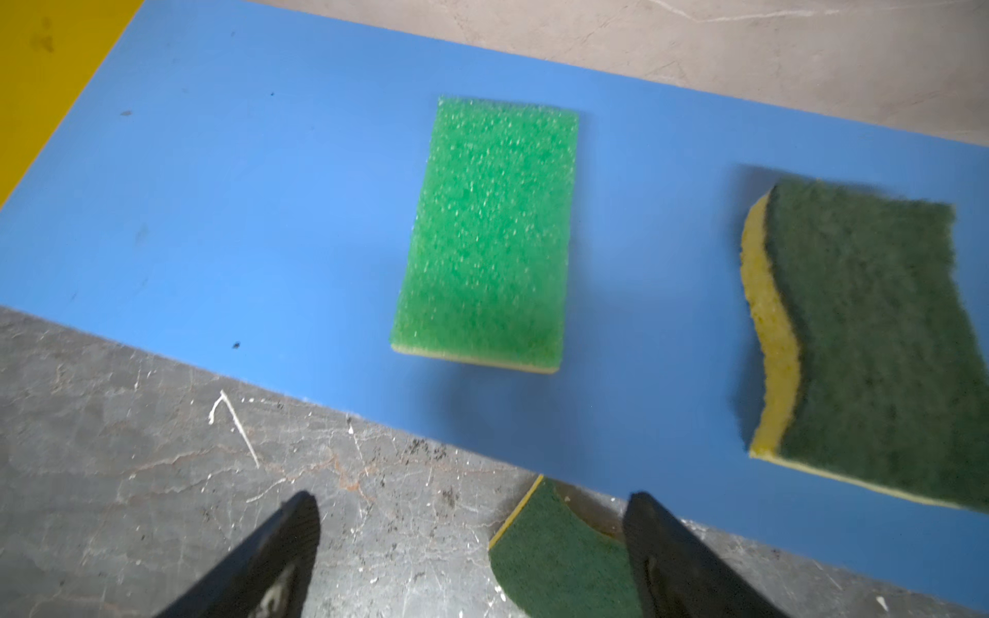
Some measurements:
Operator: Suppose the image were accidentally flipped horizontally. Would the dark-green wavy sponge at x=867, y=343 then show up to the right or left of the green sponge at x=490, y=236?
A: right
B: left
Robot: B: left
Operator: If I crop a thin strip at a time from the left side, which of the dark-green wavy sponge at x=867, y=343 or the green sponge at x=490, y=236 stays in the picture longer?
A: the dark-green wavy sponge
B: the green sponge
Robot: A: the dark-green wavy sponge
